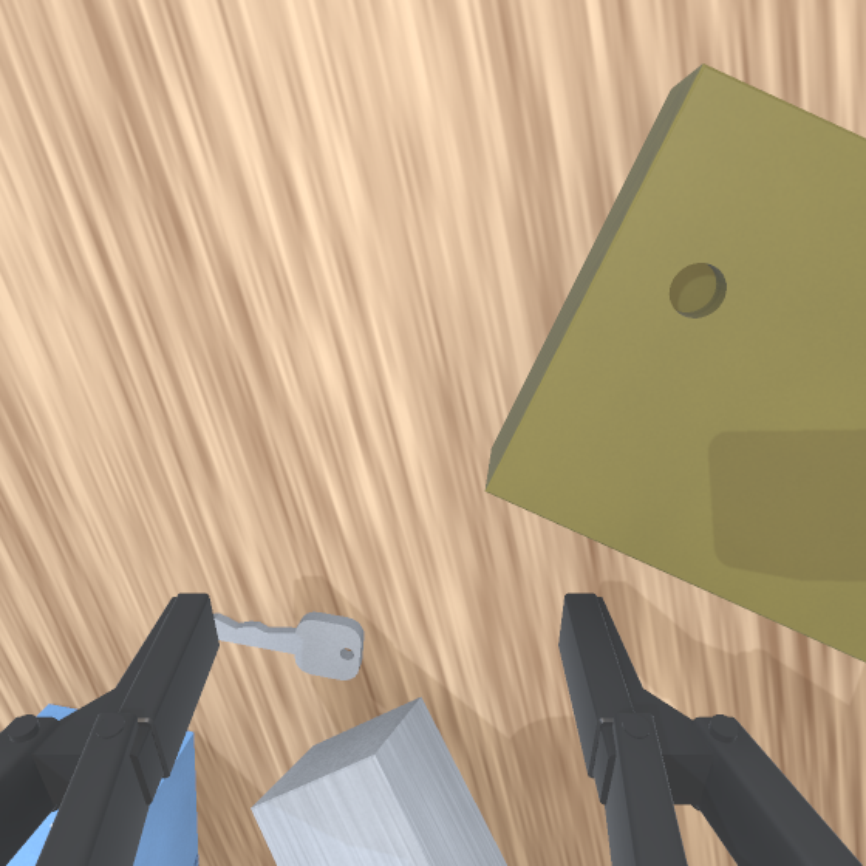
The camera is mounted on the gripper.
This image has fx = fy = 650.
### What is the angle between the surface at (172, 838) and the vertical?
0 deg

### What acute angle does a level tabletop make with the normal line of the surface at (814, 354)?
90 deg

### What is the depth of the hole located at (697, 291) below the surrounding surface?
0.3 in

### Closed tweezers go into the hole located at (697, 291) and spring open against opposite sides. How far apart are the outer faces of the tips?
0.4 in

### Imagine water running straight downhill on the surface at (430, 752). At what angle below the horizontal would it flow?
90 deg

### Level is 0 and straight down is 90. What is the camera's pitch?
69 deg

